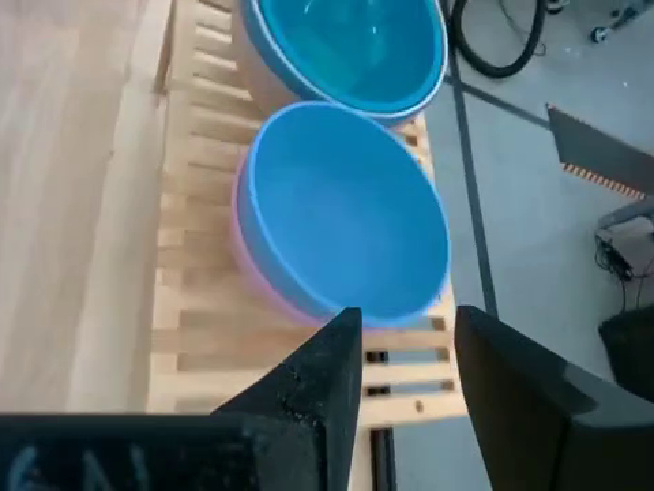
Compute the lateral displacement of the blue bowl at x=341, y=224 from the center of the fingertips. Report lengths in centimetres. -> Left by 2.8 centimetres.
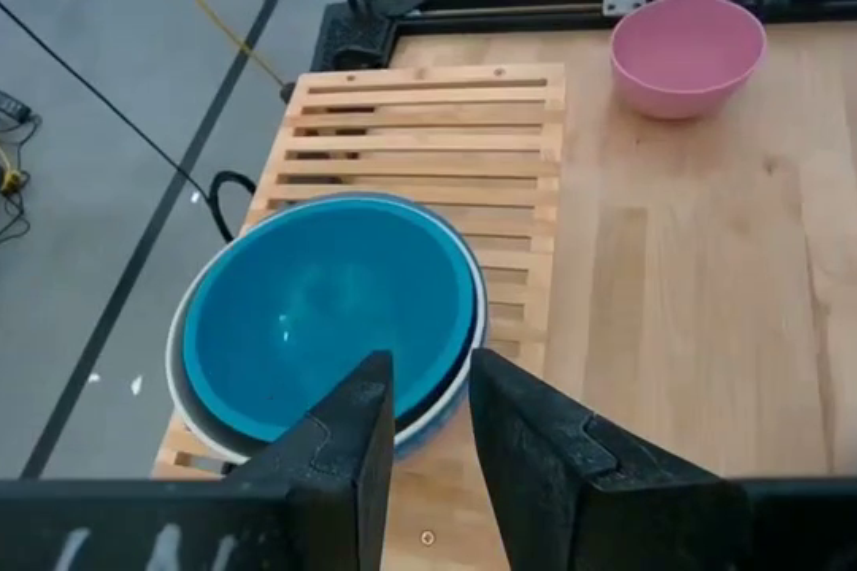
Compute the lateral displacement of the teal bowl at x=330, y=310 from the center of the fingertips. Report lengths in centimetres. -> Left by 4.7 centimetres.
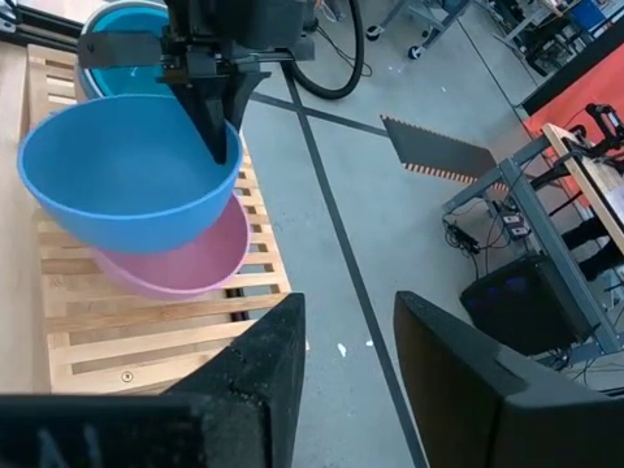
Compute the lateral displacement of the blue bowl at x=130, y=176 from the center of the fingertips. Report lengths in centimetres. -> Left by 16.9 centimetres.
